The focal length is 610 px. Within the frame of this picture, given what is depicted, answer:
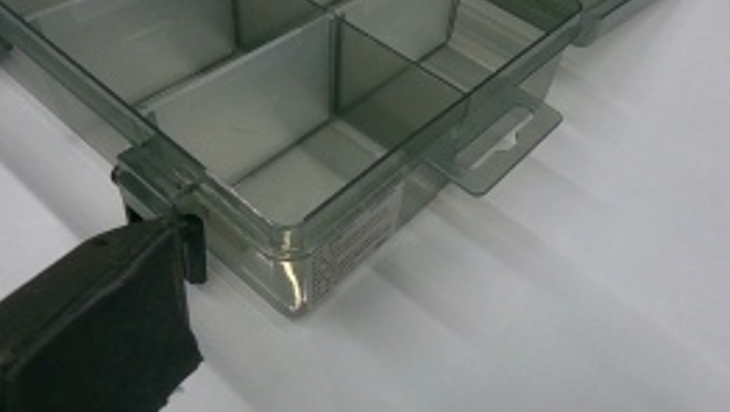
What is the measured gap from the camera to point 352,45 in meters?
0.177

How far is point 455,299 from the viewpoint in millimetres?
165

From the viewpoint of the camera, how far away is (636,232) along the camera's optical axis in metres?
0.182

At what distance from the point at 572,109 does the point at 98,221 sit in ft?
0.527

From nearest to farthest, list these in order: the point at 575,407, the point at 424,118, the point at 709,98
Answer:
the point at 575,407 < the point at 424,118 < the point at 709,98

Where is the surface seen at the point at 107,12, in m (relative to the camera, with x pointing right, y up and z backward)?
(-0.072, 0.055, -0.179)

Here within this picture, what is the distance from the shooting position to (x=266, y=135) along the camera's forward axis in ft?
0.602

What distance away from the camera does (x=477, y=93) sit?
15.7 cm

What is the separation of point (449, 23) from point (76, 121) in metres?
0.130

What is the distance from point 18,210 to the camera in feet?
0.579

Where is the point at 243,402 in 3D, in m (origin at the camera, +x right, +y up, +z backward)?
(-0.028, -0.046, -0.145)

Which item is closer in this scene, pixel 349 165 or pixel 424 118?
pixel 424 118

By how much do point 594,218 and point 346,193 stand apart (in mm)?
93

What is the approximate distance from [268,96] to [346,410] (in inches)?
3.45

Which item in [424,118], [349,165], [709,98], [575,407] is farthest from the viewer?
[709,98]

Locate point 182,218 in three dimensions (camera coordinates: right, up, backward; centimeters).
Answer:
(-4.1, -0.3, -14.4)

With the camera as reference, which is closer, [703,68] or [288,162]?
[288,162]

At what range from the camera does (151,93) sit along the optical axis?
0.679ft

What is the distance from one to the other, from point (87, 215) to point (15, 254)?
2.0 centimetres

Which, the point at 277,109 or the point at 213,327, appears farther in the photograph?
the point at 277,109

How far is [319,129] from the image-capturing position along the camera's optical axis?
0.657 ft

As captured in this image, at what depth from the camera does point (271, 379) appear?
0.148m

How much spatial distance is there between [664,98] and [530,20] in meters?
0.067
